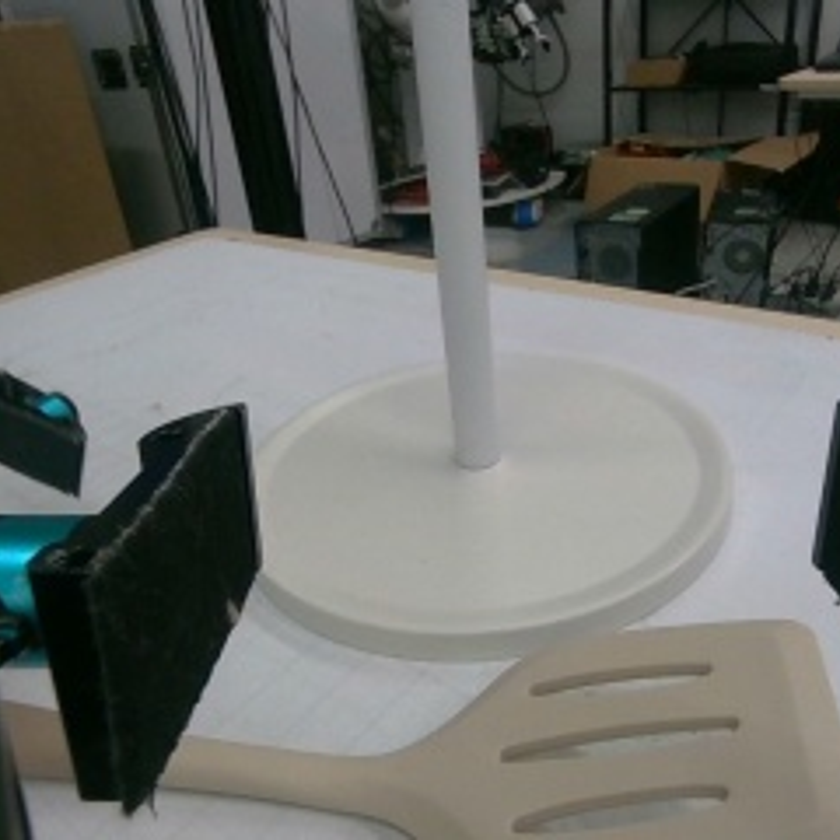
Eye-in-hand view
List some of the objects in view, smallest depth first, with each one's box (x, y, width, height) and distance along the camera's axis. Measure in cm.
- white round stand: [256, 357, 476, 301], 29.7 cm
- black computer tower: [704, 189, 76, 115], 174.1 cm
- black computer tower: [574, 182, 126, 112], 178.7 cm
- cardboard box: [584, 133, 235, 87], 253.8 cm
- cardboard box: [623, 56, 63, 32], 311.4 cm

